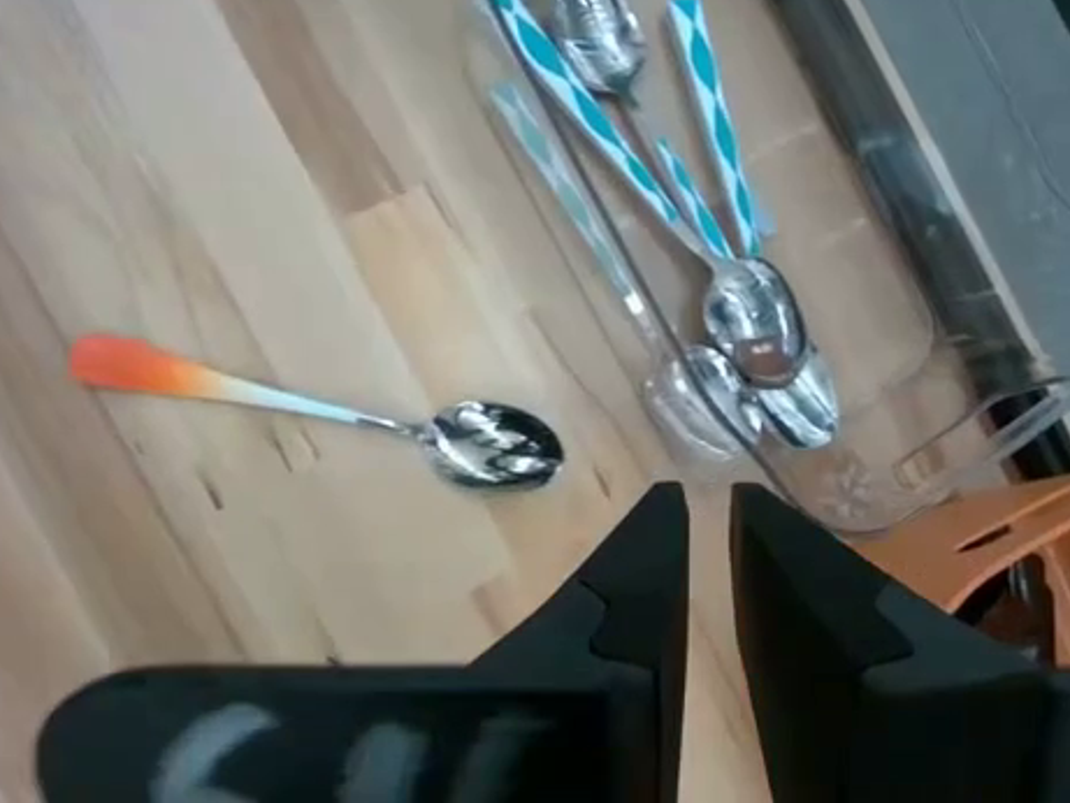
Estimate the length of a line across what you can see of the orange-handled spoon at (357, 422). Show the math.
Real size: about 17.0 cm
Edge pixels: (71, 371), (560, 459)
Size in pixels = sqrt((560 - 71)^2 + (459 - 371)^2) = 497 px
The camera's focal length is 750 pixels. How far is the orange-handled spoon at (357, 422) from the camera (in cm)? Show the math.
Depth = focal length * real size / size in pixels = 750 * 17.0 / 497 = 25.7 cm
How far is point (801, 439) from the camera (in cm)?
30.1
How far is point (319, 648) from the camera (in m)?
0.265
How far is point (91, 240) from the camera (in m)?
0.260
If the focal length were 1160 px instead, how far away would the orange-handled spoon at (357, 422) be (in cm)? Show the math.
Depth = focal length * real size / size in pixels = 1160 * 17.0 / 497 = 39.7 cm
